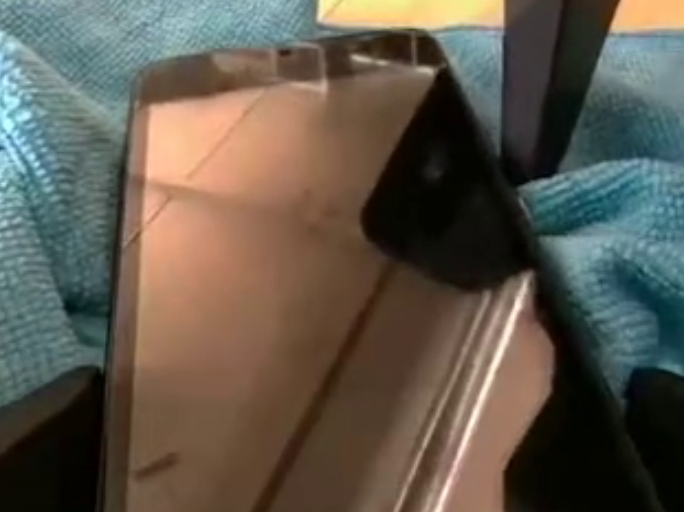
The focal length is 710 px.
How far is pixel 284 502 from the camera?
92 millimetres

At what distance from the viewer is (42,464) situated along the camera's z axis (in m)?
0.082

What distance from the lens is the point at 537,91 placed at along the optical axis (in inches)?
5.65

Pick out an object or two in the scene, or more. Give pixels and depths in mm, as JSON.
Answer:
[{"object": "phone", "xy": [304, 332], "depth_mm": 108}]

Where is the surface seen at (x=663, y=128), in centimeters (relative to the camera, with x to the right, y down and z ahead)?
(7.2, -2.9, 16.4)

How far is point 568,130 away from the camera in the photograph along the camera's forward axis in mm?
148

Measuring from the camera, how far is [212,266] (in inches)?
4.56

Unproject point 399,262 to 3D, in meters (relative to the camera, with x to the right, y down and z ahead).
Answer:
(0.009, 0.001, 0.115)

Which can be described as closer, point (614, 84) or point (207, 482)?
point (207, 482)

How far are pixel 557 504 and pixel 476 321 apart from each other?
2.9cm

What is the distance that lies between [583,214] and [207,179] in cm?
7.0

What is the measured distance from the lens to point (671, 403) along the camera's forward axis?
9.8 centimetres

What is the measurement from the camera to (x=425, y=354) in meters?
0.105

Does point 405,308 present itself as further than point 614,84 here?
No

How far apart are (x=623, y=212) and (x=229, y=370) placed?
80mm

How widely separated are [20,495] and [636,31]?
0.188 metres

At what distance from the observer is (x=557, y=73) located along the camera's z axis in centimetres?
14.2

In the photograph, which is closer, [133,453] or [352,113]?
[133,453]
